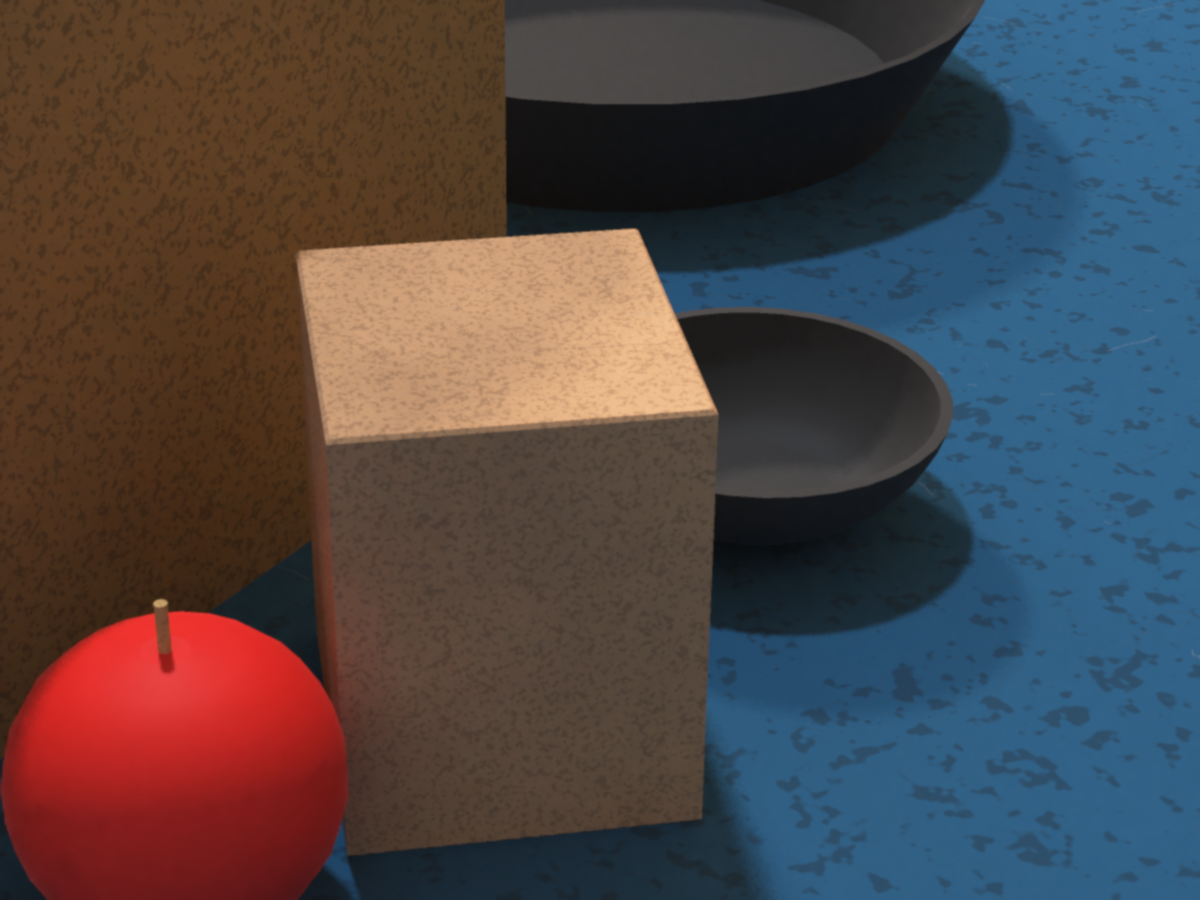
**Question:** is the box @ 508,536 behind the bowl @ 811,420 depth-wise
Answer yes or no.
**Answer:** no

**Question:** How far back from the lens is the surface at 244,613? In mm, please.
**Answer:** 564 mm

**Question:** Farther one, the surface at 725,602 or the surface at 613,582?
**Answer:** the surface at 725,602

**Question:** Guess how far the surface at 30,872 is from the lens. In mm, please.
**Answer:** 451 mm

**Question:** Judging from the image, how far is the box @ 508,536 from the bowl @ 811,420? In mm, please.
**Answer:** 185 mm

**Question:** Please report the distance between the lens and the surface at 14,83. In mm, please.
**Answer:** 464 mm

